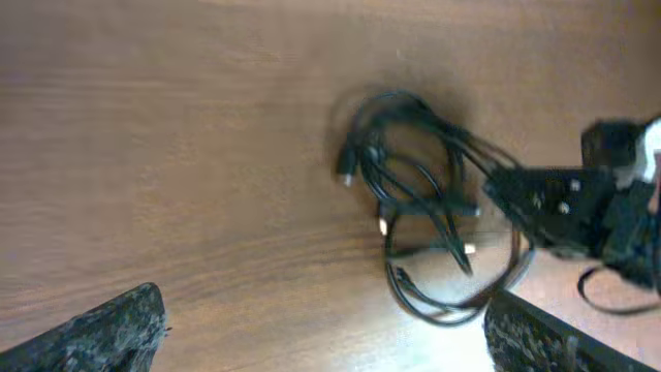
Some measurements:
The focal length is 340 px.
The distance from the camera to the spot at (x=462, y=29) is 435 millimeters.
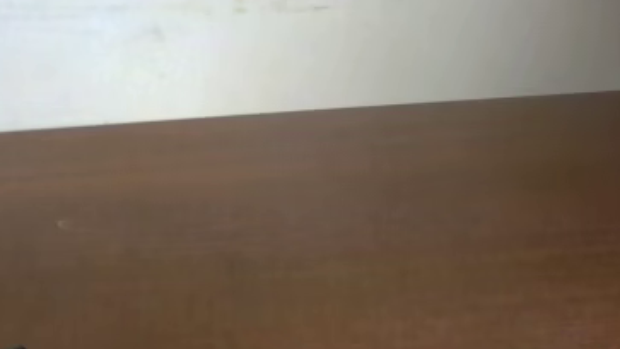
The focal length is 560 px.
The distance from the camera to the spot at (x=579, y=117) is 600 millimeters.
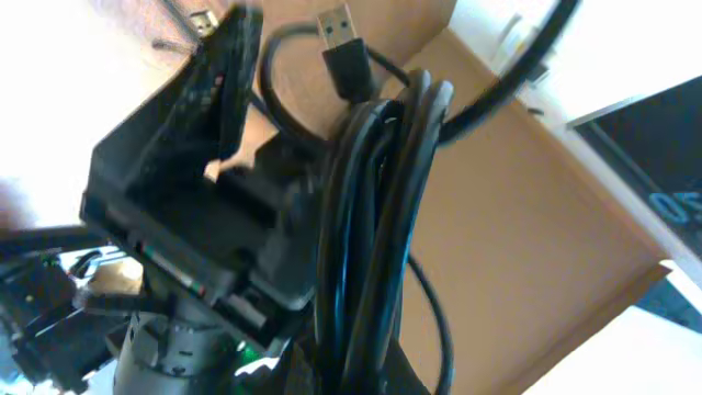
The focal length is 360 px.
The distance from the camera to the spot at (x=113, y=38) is 271 millimeters.
